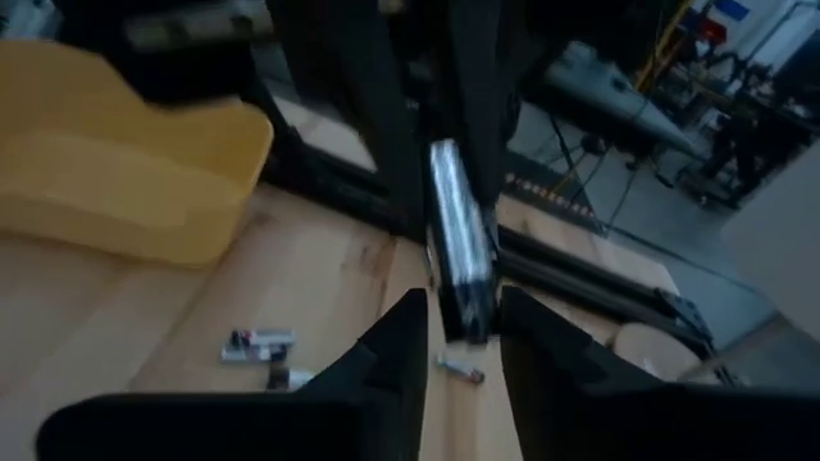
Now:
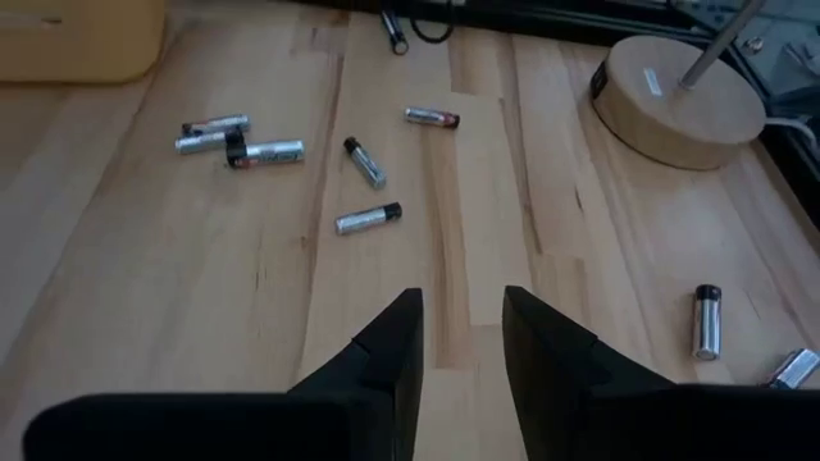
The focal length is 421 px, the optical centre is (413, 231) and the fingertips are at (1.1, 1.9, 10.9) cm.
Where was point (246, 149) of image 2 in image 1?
[289, 372]
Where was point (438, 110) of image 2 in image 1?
[467, 367]
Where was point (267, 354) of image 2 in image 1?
out of view
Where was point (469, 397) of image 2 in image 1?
out of view
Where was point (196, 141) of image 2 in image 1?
[241, 355]
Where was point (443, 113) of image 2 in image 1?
[471, 370]
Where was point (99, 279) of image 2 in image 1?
out of view
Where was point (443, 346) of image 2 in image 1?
out of view
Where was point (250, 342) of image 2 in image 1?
out of view
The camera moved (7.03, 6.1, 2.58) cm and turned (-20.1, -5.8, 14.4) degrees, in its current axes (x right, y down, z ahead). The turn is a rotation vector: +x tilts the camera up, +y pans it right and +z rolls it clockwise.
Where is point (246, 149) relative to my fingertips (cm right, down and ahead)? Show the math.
In image 1: (289, 372)
Lens distortion: small
With the camera's turn undone = (289, 372) rotated by (20.1, 5.8, -14.4) degrees = (358, 238)
Disparity in x = 358 - 246 = 112 px
Pixels from centre = 358 - 413 = -55 px
Depth = (focal length · move right - pixels from centre · move ahead) / disparity = (421 · 7.03 - (-55) · 2.58) / 112 = (2959.63 - (-141.9)) / 112 = 3101.53 / 112 = 27.7 cm
Right of the camera = (x - centre x) · depth / focal length = (246 - 413) · 27.7 / 421 = -11.0 cm
Down from the camera = (y - centre y) · depth / focal length = (149 - 231) · 27.7 / 421 = -5.4 cm
From the fingertips = (right, down, depth) - fingertips = (-11.0, -5.4, 27.7) - (1.1, 1.9, 10.9) = (-12.1, -7.3, 16.8) cm
Would closing now pinch that exact spot? no
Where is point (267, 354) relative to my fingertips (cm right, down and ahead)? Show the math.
In image 1: out of view, so can't triangulate
Depth ≈ 21.8 cm
Right of the camera = (x - centre x) · depth / focal length = (267 - 413) · 21.8 / 421 = -7.6 cm
Down from the camera = (y - centre y) · depth / focal length = (354 - 231) · 21.8 / 421 = 6.4 cm
From the fingertips = (right, down, depth) - fingertips = (-7.6, 6.4, 21.8) - (1.1, 1.9, 10.9) = (-8.7, 4.5, 10.9) cm
Would closing now pinch that exact spot? no
